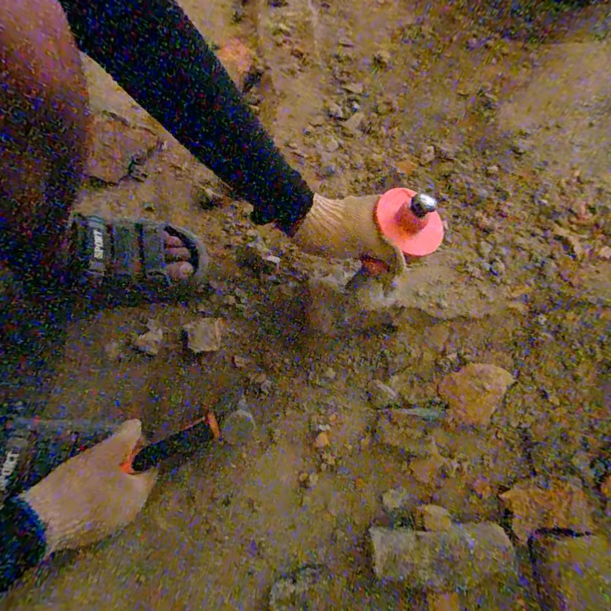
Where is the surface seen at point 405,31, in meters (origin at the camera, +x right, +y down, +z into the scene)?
(0.186, -0.509, 0.674)

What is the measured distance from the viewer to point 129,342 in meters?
0.50

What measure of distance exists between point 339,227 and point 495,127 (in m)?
0.45

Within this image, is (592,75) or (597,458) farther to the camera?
(592,75)

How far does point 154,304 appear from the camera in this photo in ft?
1.69

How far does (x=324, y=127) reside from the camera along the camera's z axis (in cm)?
58.3

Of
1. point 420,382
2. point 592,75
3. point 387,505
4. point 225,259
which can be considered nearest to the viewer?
point 387,505

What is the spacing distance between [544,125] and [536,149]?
53 mm

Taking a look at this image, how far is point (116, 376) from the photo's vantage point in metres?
0.48

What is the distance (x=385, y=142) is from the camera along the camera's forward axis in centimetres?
59.5

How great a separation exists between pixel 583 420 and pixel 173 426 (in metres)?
0.55

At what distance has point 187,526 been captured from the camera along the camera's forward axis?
44.1 cm

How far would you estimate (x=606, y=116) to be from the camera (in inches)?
24.57

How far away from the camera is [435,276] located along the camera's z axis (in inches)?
20.07

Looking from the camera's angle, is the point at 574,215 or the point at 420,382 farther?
the point at 574,215

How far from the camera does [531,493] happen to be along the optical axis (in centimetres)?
45.4

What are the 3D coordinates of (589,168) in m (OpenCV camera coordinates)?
(0.468, -0.225, 0.597)

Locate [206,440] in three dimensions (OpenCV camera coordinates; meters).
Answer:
(-0.130, 0.178, 0.476)

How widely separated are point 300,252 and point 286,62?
34.7 cm

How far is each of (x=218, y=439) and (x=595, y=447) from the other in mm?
497

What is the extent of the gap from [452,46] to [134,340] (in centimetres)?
75.2

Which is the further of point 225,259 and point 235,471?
point 225,259

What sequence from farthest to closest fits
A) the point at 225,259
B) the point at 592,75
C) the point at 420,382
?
the point at 592,75 → the point at 225,259 → the point at 420,382
